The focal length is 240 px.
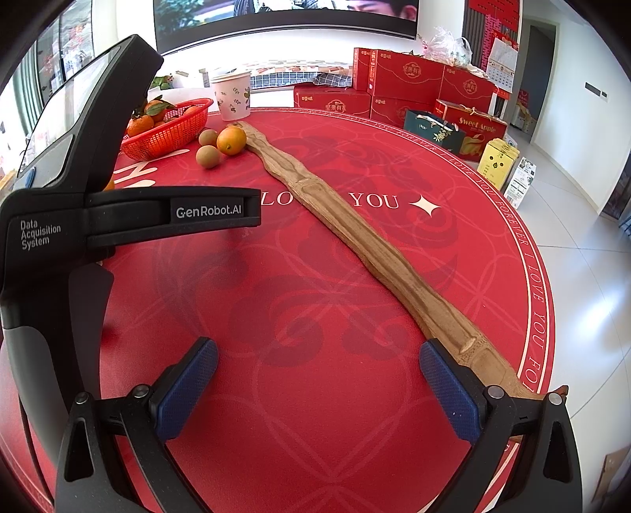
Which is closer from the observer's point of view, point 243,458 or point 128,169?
point 243,458

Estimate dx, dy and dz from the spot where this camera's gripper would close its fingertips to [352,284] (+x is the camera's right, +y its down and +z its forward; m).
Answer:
(0.019, -0.028, 0.009)

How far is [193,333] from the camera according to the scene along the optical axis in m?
0.118

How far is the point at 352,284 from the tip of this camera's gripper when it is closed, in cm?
3.5

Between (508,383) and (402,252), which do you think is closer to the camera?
(508,383)

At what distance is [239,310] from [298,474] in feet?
0.294

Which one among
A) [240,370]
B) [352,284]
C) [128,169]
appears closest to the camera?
[240,370]

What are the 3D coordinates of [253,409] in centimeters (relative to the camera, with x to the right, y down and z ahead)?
(-2.9, 6.4, 9.6)

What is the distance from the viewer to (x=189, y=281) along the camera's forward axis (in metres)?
0.139

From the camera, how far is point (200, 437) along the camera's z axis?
0.277ft

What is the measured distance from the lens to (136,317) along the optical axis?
121 millimetres

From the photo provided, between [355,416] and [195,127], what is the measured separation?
1.199ft

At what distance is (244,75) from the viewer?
28.3 centimetres

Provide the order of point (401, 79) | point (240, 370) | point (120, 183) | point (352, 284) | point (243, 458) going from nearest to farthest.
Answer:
point (243, 458), point (240, 370), point (352, 284), point (120, 183), point (401, 79)

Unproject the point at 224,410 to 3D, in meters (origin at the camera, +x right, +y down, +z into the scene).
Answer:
(-0.044, 0.065, 0.094)

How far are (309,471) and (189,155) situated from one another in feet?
1.107

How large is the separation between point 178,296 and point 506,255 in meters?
0.243

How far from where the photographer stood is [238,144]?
0.228 m

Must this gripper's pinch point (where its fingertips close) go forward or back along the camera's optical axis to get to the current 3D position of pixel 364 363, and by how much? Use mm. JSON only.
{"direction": "back", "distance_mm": 19}

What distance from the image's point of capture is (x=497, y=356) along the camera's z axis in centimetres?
9.9

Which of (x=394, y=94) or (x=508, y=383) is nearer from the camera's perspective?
(x=508, y=383)

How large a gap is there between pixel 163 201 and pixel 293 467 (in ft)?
0.391

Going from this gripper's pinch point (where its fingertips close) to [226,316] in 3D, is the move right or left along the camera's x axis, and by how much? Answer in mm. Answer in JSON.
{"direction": "left", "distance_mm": 51}

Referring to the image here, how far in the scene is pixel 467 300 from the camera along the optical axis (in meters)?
0.130

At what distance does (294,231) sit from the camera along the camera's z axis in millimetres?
165

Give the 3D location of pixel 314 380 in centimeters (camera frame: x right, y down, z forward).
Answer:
(-0.2, 5.1, 10.5)

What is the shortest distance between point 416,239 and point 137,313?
0.642 feet
